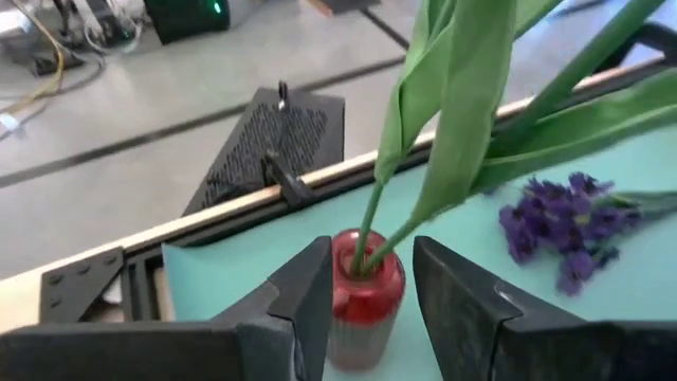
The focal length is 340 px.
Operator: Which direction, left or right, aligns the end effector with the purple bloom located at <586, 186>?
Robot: Right.
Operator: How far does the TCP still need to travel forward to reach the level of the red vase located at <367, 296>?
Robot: 3.7 centimetres.
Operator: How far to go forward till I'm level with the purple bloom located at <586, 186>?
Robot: 18.3 centimetres.
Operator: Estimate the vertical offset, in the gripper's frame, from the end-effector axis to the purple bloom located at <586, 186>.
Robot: Down 3.9 centimetres.
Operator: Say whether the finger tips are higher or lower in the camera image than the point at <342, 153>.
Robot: Lower.
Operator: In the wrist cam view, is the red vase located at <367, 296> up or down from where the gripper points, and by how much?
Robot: Down 4.4 centimetres.
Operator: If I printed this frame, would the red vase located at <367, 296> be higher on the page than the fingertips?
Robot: No.
